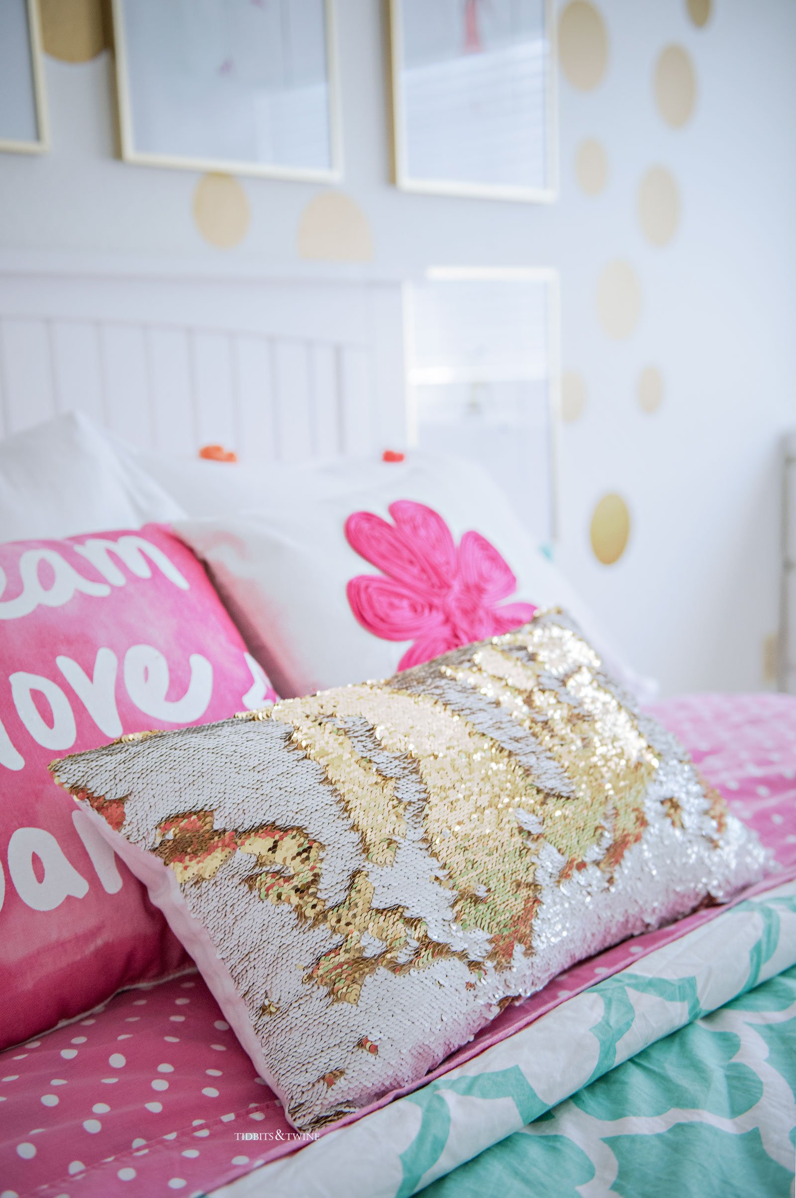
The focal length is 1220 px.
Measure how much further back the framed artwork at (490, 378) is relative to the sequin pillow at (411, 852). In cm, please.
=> 115.8 cm.
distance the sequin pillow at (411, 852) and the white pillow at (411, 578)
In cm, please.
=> 37.3 cm.
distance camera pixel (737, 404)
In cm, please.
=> 240.4 cm.
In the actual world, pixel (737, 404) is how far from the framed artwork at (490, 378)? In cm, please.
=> 66.1 cm.
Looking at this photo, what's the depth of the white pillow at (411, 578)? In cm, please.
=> 115.3 cm.
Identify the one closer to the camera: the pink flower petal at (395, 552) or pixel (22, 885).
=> Pixel (22, 885).
